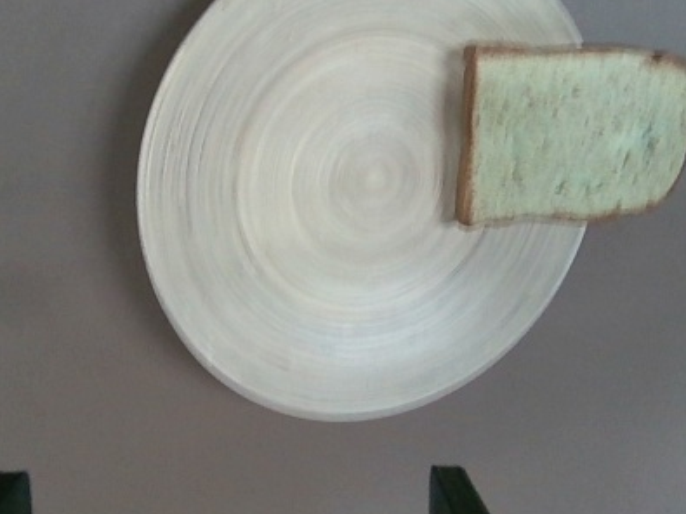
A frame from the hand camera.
How much should the hand move in the plane perpendicular to the gripper's axis to point right at the plate seen at <323, 176>, in inches? Answer in a sentence. Answer: Correction is 1.6 in right and 2.8 in up.
Distance the end effector must still advance to draw even with the bread seen at <575, 136>, in inches? Tell me briefly. Answer: About 10.3 in.
how much left or right till im lined up with the bread seen at <575, 136>
In inches, please. Tell me briefly. Answer: Just about 7.7 in right.
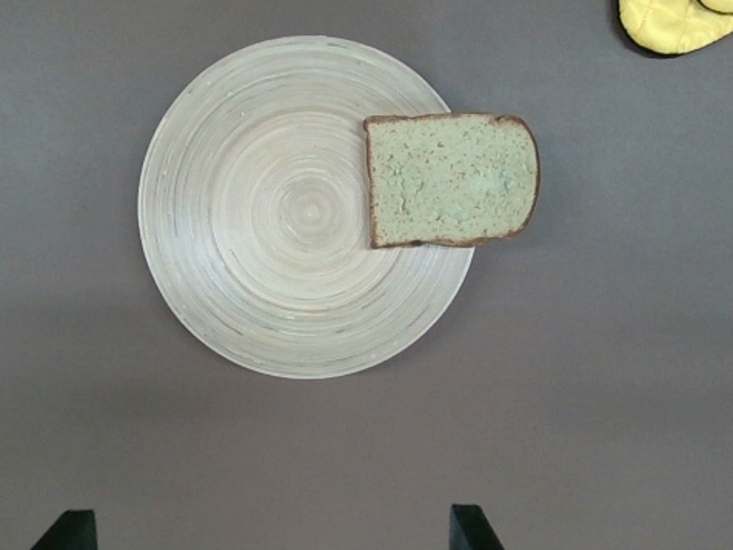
Distance the end effector must still advance to draw even with the plate seen at <279, 224>, in inches? Tell me briefly. Answer: About 15.9 in.
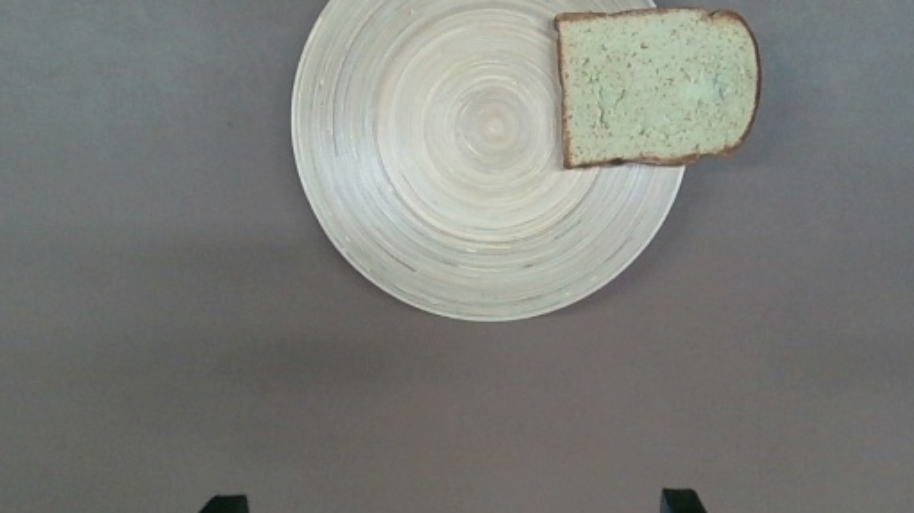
Distance the end effector must still advance to draw even with the round wooden plate seen at <437, 163>, in inches? Tell me briefly. Answer: About 15.8 in.
